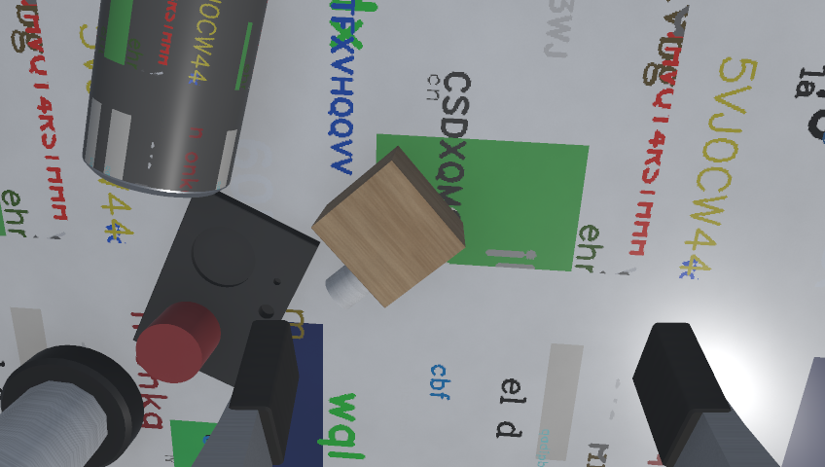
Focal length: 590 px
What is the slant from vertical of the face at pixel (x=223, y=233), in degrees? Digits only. 90
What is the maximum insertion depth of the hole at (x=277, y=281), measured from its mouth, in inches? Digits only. 0.2
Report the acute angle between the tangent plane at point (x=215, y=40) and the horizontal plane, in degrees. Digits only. 46
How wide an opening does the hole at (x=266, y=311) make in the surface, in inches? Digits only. 0.4
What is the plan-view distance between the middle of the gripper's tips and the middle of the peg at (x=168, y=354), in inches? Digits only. 8.0
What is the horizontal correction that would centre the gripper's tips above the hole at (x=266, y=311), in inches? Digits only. 6.0
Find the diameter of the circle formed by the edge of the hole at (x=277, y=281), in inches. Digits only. 0.2
